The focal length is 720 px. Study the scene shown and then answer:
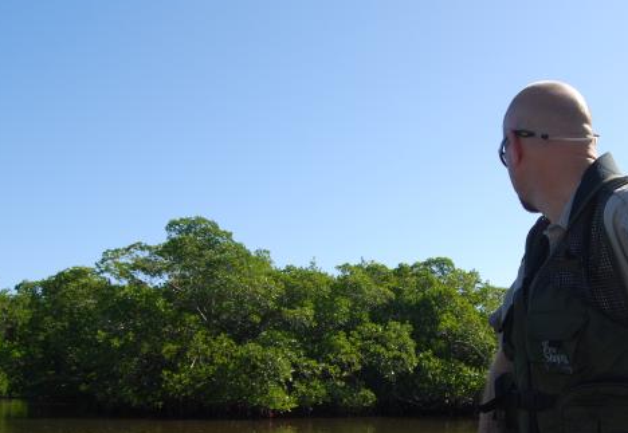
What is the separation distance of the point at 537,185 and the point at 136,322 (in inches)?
1081

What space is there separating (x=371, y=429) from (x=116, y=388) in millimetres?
10300

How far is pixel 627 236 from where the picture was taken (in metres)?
1.65

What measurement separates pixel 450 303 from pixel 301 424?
970 centimetres

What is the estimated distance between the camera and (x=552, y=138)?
1.99 meters

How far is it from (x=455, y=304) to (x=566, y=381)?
31.2 metres

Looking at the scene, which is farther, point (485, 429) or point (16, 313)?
point (16, 313)

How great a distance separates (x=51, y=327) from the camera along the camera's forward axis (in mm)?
37777

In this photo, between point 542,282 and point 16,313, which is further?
point 16,313

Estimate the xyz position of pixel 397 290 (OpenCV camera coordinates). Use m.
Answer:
(4.04, 3.55, 34.49)

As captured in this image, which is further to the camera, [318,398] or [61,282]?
[61,282]

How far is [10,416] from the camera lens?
27707mm

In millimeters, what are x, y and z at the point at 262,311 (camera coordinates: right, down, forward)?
(-2030, 3778, 28711)

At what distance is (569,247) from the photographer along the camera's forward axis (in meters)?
1.83

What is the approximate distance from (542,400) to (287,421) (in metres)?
26.6

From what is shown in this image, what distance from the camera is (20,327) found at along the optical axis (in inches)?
1818

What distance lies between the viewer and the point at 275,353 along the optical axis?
26984 mm

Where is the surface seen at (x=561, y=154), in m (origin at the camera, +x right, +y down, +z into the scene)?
(0.69, -0.17, 2.00)

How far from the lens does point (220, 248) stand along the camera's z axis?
28557mm

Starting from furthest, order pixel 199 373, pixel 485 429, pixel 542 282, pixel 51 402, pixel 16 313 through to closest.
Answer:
pixel 16 313, pixel 51 402, pixel 199 373, pixel 485 429, pixel 542 282

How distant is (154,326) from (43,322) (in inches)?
575

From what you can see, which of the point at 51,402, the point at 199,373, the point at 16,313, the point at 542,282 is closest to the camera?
the point at 542,282

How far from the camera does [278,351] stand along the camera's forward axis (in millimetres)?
27182
